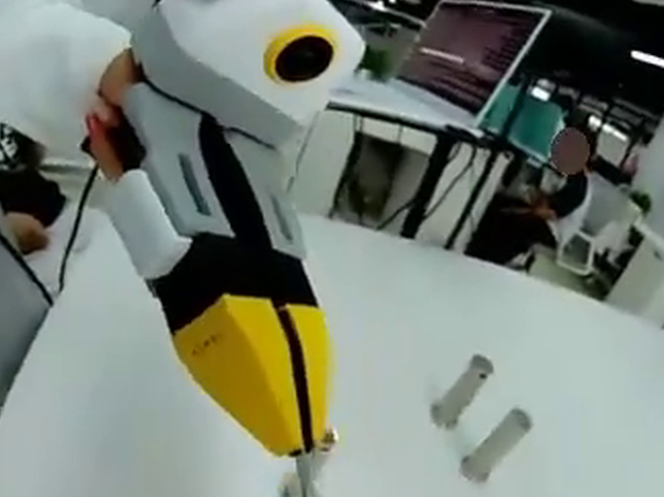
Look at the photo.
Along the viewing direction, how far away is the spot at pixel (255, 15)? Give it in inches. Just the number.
5.2

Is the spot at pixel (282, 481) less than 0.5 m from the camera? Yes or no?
Yes.

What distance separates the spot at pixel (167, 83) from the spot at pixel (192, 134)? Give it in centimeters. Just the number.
2.2

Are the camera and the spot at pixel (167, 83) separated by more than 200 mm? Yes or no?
No.

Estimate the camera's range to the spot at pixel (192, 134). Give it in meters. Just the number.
0.148

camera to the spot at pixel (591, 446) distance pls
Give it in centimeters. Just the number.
35.7

